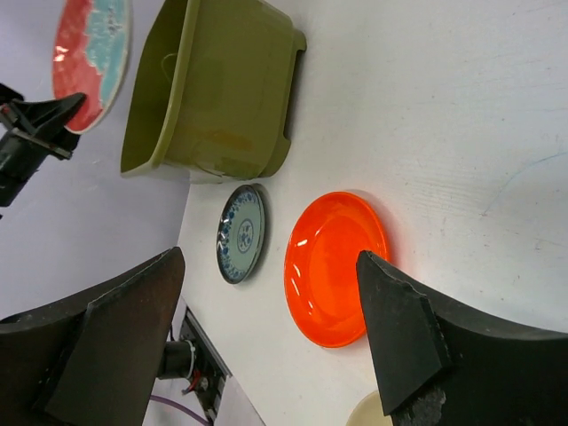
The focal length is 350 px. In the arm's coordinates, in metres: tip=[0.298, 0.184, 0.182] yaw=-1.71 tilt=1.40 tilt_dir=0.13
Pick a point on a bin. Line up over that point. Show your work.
Bin: at (211, 95)
Going straight down, the gripper lands at: (477, 292)
Error right in the picture ≈ -0.187 m
Error up in the picture ≈ 0.234 m
Picture right, in the arm's axes = (cos(yaw), sin(yaw)) = (cos(-1.71), sin(-1.71)) = (-0.139, -0.990)
Picture up, in the arm's axes = (-sin(yaw), cos(yaw)) = (0.990, -0.139)
Move = error right × picture right + error up × picture up = -0.187 × (-0.139, -0.990) + 0.234 × (0.990, -0.139) = (0.258, 0.153) m
Target = tip + move = (0.298, 0.184) + (0.258, 0.153) = (0.556, 0.337) m
Length of the move = √(0.258² + 0.153²) = 0.300 m
Lined up before moving (within 0.02 m)? 0.300 ≥ 0.02, so no
